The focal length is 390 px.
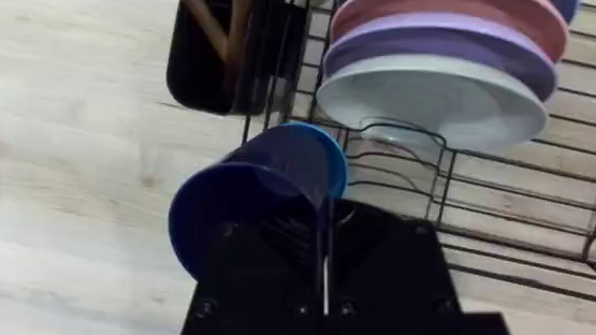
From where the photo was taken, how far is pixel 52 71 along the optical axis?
1.400 ft

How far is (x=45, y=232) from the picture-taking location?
443 millimetres

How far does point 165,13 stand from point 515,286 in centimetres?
46.7

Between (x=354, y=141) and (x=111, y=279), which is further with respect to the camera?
(x=111, y=279)

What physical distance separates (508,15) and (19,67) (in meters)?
0.464

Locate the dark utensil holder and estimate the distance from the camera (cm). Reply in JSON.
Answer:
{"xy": [217, 48], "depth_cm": 32.0}

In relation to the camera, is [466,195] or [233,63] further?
[466,195]

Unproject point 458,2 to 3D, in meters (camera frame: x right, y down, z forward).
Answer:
(0.097, -0.101, 0.235)

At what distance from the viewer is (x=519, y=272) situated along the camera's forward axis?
1.333ft

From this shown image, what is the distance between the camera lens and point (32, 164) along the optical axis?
43.7cm

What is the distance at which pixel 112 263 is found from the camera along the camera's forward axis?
441 millimetres

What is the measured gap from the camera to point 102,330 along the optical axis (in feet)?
1.473

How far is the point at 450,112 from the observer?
1.105ft

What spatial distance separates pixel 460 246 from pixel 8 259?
49.3 centimetres

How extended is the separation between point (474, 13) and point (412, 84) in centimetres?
7.4

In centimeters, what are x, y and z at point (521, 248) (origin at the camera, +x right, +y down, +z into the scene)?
(23.5, 8.6, 40.1)

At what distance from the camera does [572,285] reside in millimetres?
402

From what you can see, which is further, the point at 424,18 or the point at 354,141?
the point at 354,141
